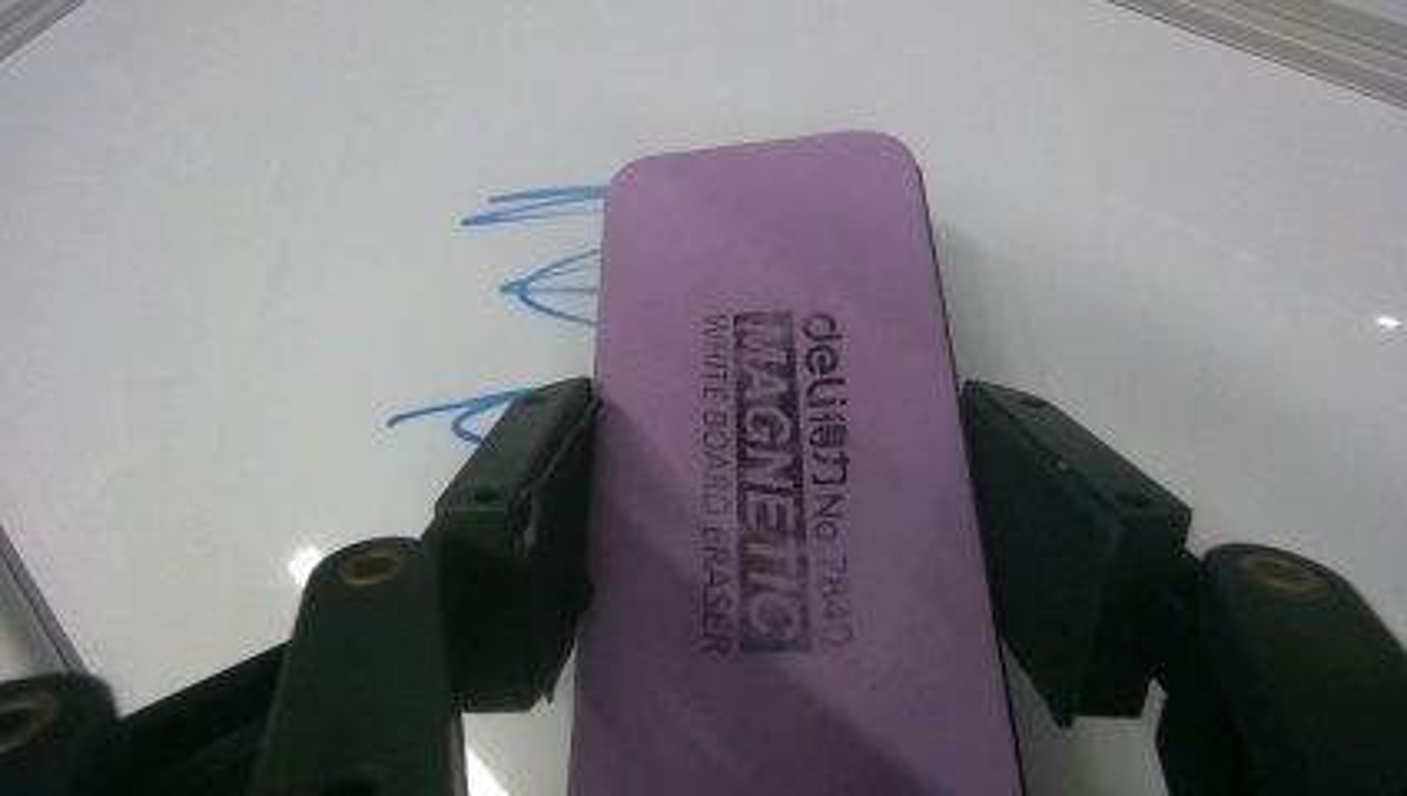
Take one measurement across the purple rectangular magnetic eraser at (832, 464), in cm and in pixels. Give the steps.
True size ≈ 4.3 cm
Edges: (595, 464), (967, 464)
Size in the image = 967 - 595 = 372 px
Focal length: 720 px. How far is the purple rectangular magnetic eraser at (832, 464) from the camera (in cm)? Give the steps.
Depth = focal length * true size / size in the image = 720 * 4.3 / 372 = 8.3 cm
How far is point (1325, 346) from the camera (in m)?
0.12
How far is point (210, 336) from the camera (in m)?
0.16
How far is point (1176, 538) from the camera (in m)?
0.06
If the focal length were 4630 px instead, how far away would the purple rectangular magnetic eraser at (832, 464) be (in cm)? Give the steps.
Depth = focal length * true size / size in the image = 4630 * 4.3 / 372 = 53.5 cm
